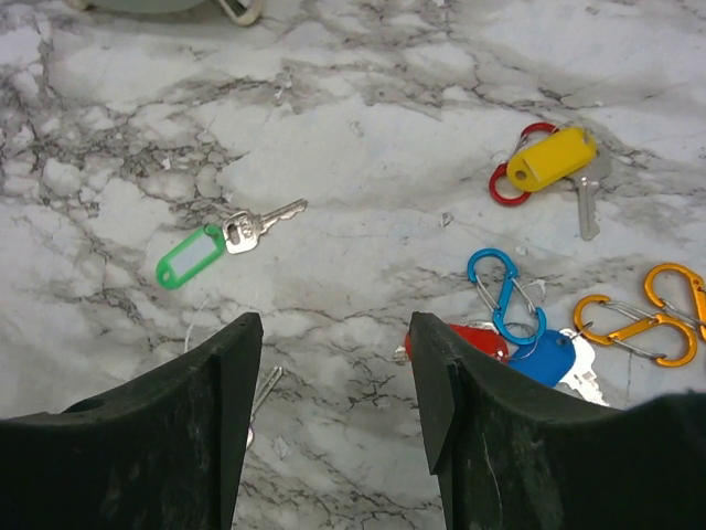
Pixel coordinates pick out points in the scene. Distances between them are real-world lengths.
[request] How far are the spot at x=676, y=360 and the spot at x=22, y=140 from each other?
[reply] 17.0 in
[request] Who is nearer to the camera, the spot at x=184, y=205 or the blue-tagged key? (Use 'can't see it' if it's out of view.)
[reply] the blue-tagged key
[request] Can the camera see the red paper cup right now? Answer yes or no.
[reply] no
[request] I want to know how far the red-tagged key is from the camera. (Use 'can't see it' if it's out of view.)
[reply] 4.5 in
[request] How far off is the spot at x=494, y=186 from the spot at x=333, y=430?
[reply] 5.9 in
